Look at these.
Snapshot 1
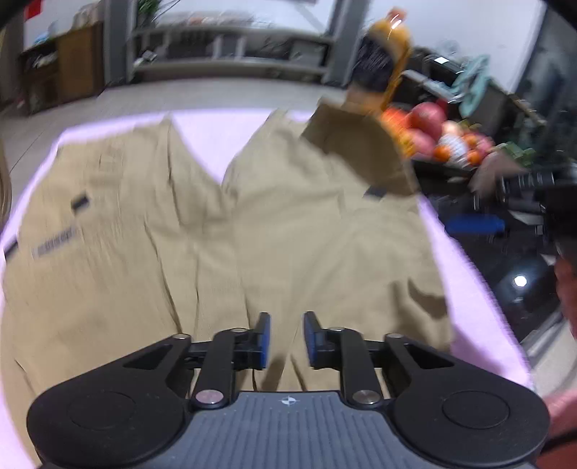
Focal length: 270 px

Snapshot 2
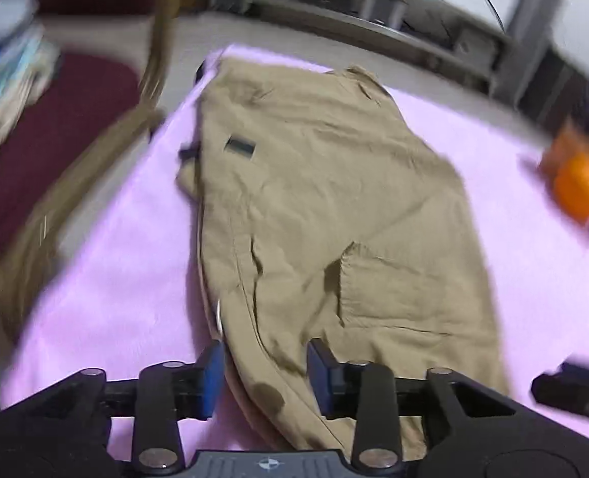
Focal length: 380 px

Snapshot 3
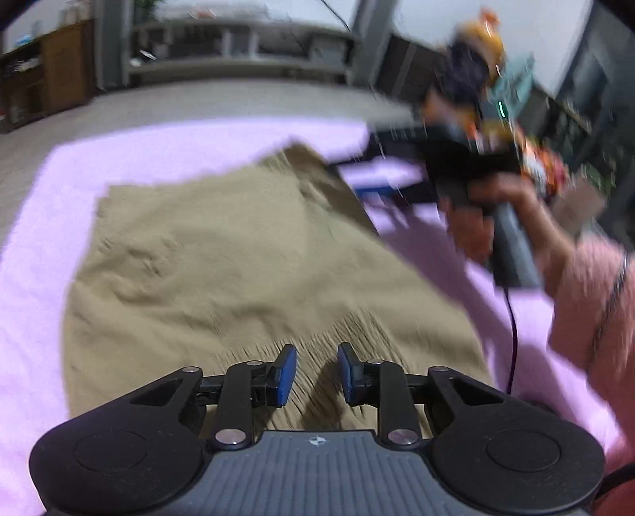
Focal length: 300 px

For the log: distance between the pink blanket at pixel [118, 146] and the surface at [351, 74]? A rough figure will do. 216 cm
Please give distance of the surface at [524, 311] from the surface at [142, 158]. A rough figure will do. 50 cm
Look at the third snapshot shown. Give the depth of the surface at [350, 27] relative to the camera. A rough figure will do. 158 cm
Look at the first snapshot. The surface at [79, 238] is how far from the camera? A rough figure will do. 21 cm
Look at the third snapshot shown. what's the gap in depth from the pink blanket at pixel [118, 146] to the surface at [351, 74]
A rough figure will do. 156 cm
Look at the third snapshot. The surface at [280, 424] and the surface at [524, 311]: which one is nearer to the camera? the surface at [280, 424]
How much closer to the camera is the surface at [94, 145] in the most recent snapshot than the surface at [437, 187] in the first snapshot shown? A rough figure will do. 13 cm
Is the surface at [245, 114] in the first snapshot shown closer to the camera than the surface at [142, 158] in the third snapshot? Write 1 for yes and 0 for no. 0
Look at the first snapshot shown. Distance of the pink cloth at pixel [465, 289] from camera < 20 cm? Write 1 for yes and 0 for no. 0
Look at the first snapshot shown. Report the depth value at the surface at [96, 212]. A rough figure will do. 24 cm
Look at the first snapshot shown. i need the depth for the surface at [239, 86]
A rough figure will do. 168 cm
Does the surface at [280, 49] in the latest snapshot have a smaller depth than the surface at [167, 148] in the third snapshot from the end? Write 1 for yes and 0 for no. 0
